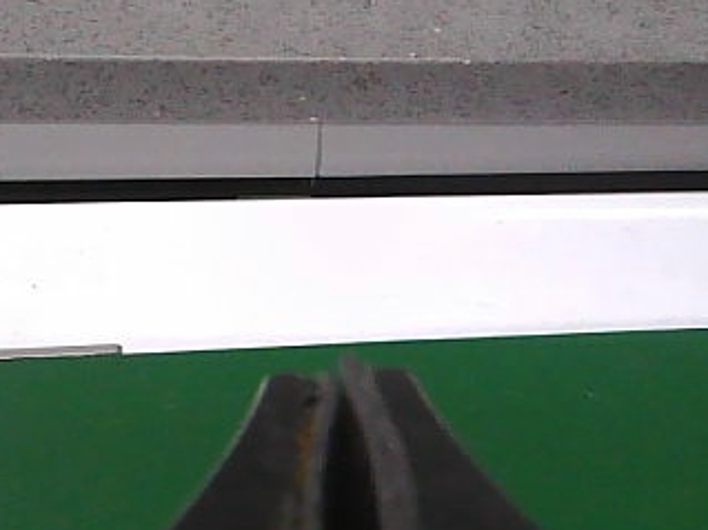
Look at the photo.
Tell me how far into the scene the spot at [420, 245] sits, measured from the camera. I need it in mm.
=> 606mm.
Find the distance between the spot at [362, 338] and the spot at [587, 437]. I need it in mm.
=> 156mm.
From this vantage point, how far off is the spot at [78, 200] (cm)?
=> 61.2cm.
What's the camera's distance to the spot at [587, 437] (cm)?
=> 42.2cm.
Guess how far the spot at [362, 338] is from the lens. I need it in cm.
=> 55.0cm.
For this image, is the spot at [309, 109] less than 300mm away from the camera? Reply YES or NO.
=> NO.
